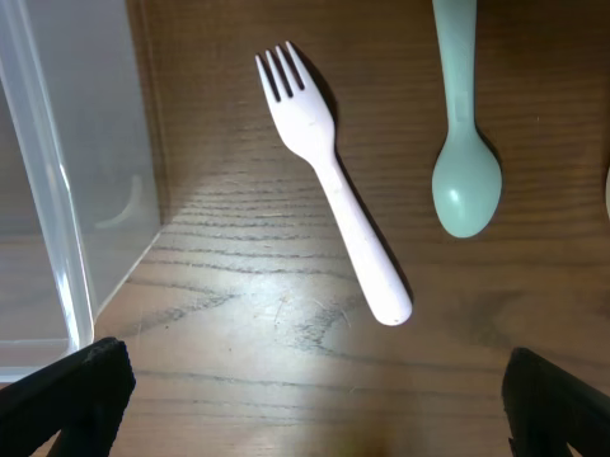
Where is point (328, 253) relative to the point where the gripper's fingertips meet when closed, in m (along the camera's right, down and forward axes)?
(0.012, -0.021, 0.130)

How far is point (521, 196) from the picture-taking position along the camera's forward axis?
208 mm

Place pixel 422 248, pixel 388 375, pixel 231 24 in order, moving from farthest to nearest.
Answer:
1. pixel 388 375
2. pixel 422 248
3. pixel 231 24

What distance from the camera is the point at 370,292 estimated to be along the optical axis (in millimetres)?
225

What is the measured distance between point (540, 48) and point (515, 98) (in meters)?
0.02

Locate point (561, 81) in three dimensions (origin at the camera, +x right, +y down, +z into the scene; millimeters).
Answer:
(119, -68, 188)

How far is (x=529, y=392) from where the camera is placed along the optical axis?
8.4cm

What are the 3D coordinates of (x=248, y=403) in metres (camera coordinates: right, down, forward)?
(-0.036, 0.112, 0.263)

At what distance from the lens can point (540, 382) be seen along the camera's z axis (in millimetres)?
80

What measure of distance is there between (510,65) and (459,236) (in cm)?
8.5

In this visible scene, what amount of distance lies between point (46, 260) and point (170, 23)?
0.15m

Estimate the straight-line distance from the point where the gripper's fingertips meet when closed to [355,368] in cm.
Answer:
16.7

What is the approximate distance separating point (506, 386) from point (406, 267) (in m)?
0.13

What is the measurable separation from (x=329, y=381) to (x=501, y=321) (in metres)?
0.11

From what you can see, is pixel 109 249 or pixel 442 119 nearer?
pixel 442 119

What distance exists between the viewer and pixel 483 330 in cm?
23.7

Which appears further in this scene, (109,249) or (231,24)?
(109,249)

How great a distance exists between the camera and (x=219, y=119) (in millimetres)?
203

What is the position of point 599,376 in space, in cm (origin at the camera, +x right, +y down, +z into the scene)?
(17.8, 8.9, 24.4)

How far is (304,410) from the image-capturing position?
10.37 inches

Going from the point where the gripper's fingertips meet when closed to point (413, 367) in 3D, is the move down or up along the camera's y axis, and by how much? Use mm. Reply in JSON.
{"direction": "down", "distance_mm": 50}

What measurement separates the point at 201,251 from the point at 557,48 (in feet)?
0.66

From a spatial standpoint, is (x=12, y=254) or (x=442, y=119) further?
(x=12, y=254)

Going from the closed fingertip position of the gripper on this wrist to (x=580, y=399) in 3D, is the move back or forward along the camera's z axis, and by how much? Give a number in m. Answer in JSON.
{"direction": "back", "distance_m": 0.026}

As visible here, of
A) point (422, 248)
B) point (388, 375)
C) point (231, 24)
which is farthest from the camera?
point (388, 375)

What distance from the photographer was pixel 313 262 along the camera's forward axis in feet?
0.74

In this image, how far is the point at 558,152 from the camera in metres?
0.20
